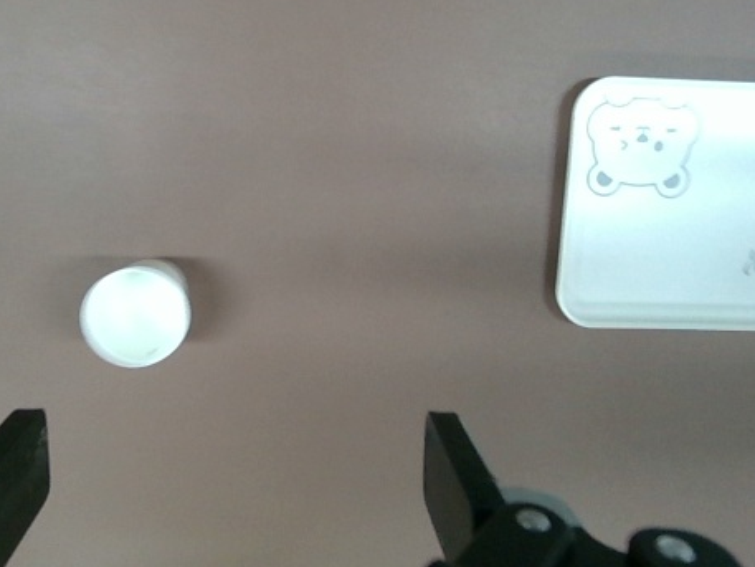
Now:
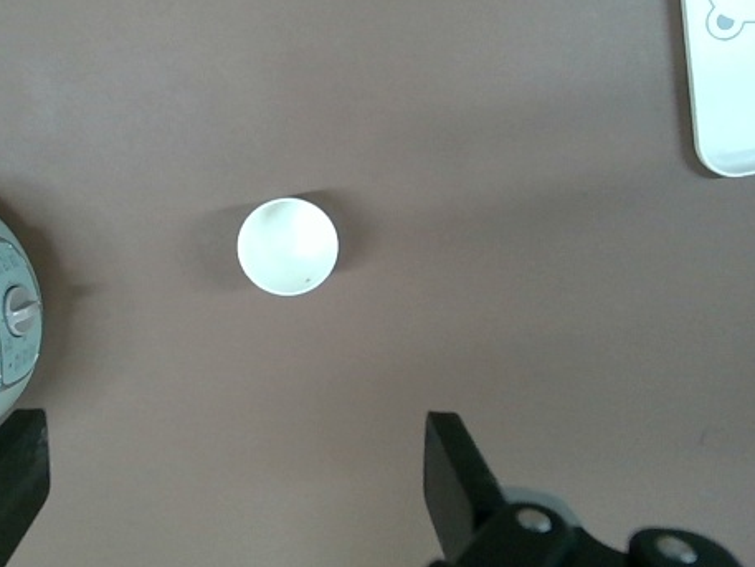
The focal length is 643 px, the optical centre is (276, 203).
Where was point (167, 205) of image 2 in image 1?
[33, 241]
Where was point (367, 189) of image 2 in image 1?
[238, 266]
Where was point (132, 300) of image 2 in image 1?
out of view
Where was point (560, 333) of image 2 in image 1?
[398, 441]
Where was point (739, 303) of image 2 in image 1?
[567, 443]
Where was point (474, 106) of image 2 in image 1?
[358, 207]
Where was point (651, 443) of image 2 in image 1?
hidden
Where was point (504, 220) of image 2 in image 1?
[365, 323]
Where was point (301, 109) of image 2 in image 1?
[188, 174]
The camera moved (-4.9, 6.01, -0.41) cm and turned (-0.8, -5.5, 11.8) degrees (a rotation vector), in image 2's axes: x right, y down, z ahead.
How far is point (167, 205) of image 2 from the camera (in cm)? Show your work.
Same point in image 1: (33, 241)
Lens distortion: small
Corrected for the turn = (33, 241) rotated by (0.8, 5.5, -11.8) degrees = (113, 272)
Parallax in y = 272 - 205 = 67 px
Pixels from centre = 272 - 203 = 69 px
Depth = (focal length * move down - pixels from centre * move ahead) / parallax = (643 * 6.01 - 69 * (-0.41)) / 67 = (3864.43 - (-28.29)) / 67 = 3892.72 / 67 = 58.1 cm
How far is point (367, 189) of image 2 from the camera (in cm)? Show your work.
Same point in image 1: (238, 266)
Lens distortion: small
Corrected for the turn = (238, 266) rotated by (0.8, 5.5, -11.8) degrees = (312, 257)
Parallax in y = 257 - 189 = 68 px
Pixels from centre = 257 - 203 = 54 px
Depth = (focal length * move down - pixels from centre * move ahead) / parallax = (643 * 6.01 - 54 * (-0.41)) / 68 = (3864.43 - (-22.14)) / 68 = 3886.57 / 68 = 57.2 cm
